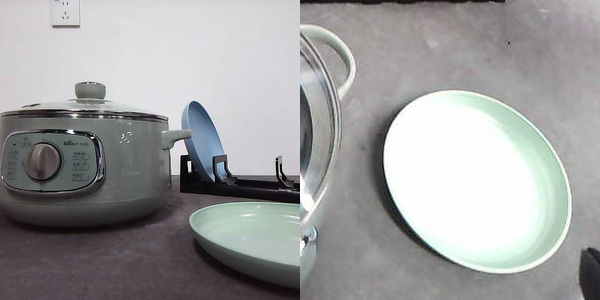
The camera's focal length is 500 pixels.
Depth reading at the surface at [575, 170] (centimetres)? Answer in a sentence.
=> The surface at [575, 170] sits about 59.0 centimeters away.
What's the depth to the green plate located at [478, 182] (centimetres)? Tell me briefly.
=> Approximately 52.5 centimeters.
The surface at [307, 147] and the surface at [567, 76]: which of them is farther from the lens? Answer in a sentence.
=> The farther one is the surface at [567, 76].
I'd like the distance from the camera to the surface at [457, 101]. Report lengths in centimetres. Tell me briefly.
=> About 55.6 centimeters from the camera.
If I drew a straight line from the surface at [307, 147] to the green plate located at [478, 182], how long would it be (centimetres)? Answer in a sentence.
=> That's roughly 23.2 centimeters.
